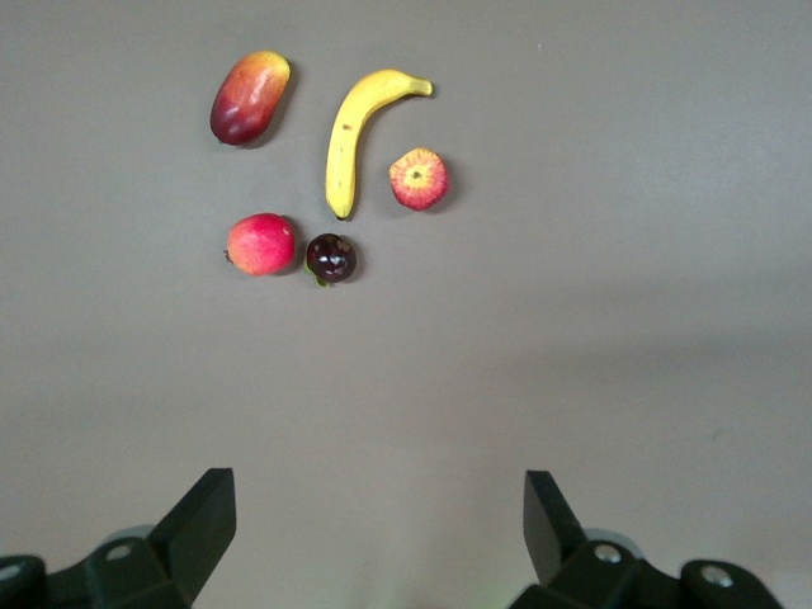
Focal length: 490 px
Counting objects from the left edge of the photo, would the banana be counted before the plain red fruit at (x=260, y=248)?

No.

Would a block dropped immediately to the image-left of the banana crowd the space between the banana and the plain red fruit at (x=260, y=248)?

Yes.

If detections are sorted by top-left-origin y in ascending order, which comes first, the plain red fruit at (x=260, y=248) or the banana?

The banana.

